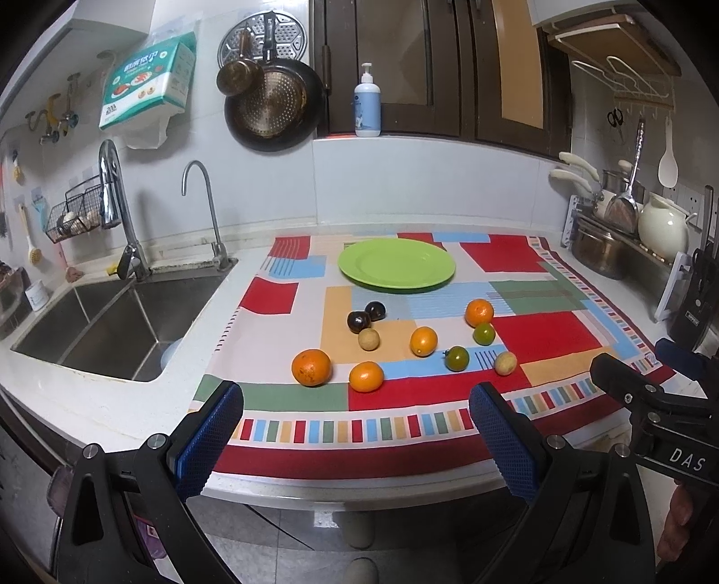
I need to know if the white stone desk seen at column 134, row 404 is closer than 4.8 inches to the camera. no
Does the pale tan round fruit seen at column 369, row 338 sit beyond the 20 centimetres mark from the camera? yes
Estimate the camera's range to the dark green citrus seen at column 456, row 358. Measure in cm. It's 28.6 centimetres away.
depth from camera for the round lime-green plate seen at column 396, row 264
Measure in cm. It's 52.1 centimetres away.
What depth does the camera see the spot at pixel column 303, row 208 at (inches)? Around 24.4 inches.
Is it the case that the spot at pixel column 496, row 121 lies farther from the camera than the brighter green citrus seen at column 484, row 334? yes
